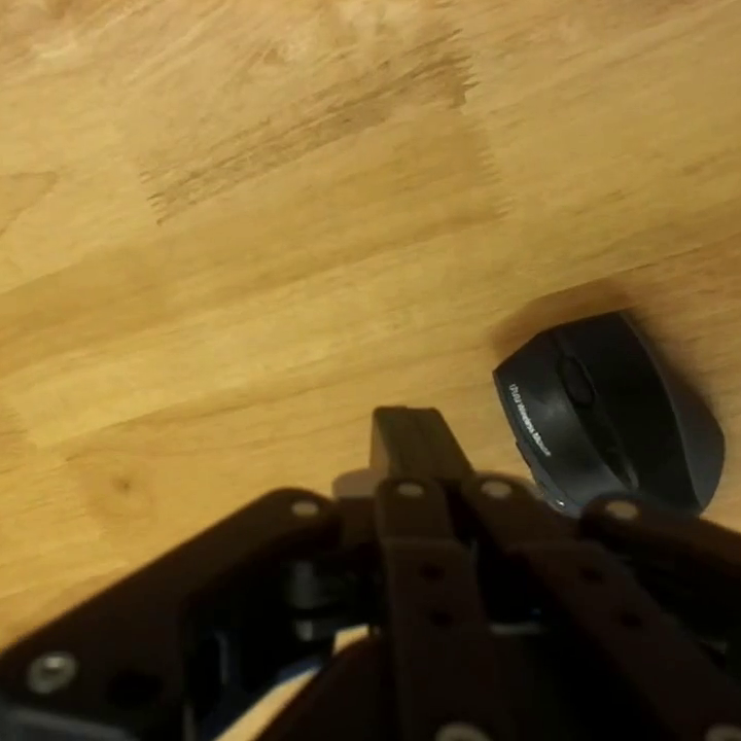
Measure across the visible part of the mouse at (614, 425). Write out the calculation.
Actual span ≈ 6.7 cm
Edge pixels: (532, 470), (690, 385)
Apparent span = sqrt((690 - 532)^2 + (470 - 385)^2) = 179 px
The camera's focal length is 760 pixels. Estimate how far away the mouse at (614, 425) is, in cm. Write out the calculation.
Depth = focal length * actual span / apparent span = 760 * 6.7 / 179 = 28.4 cm
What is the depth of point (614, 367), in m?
0.284
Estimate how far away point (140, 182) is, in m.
0.316
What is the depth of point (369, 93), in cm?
28.5
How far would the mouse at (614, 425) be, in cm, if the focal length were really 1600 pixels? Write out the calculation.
Depth = focal length * actual span / apparent span = 1600 * 6.7 / 179 = 59.9 cm
